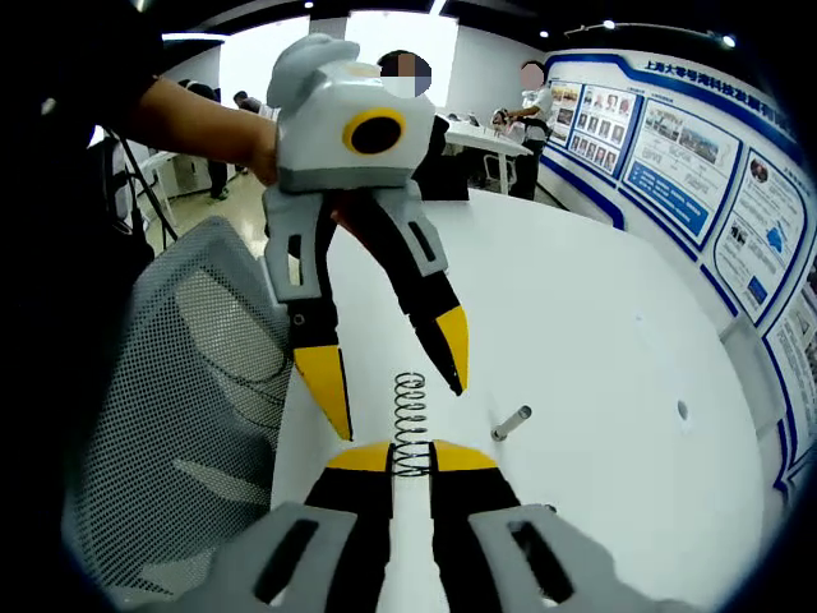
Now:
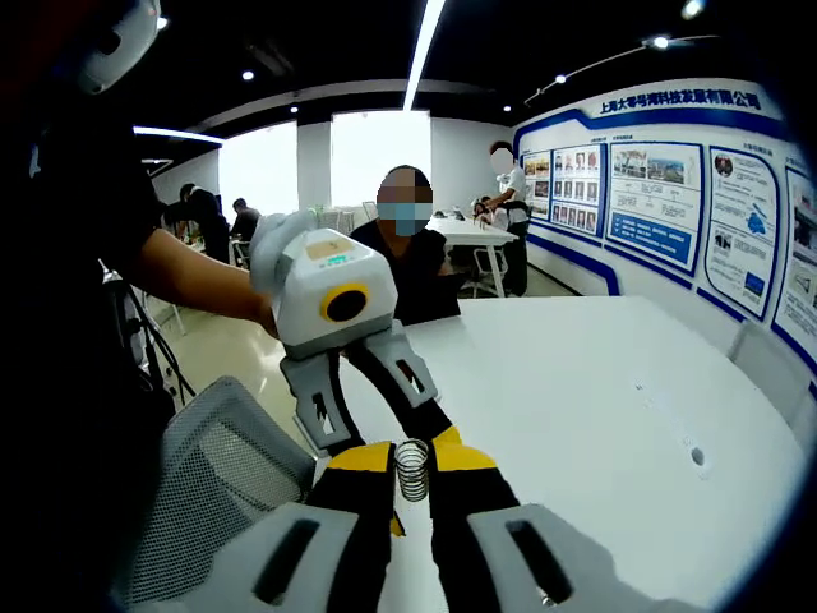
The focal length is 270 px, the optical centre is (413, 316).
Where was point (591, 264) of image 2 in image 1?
[601, 201]
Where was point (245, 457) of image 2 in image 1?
[226, 313]
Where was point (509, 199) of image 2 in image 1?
[531, 116]
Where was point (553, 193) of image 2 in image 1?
[576, 123]
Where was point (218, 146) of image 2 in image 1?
[221, 42]
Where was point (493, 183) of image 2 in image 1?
[517, 98]
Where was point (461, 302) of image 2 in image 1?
[470, 189]
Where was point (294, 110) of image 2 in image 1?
[308, 5]
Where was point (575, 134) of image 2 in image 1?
[612, 77]
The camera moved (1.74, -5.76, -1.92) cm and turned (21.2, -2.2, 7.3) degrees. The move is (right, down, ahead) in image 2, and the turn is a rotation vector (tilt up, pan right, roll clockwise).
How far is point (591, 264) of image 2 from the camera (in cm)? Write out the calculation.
Match in image 1: (601, 201)
Lens distortion: too large to triangulate
Depth ≈ 258.8 cm
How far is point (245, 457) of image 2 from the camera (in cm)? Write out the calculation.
Match in image 1: (226, 313)
Lens distortion: too large to triangulate
Depth ≈ 22.8 cm
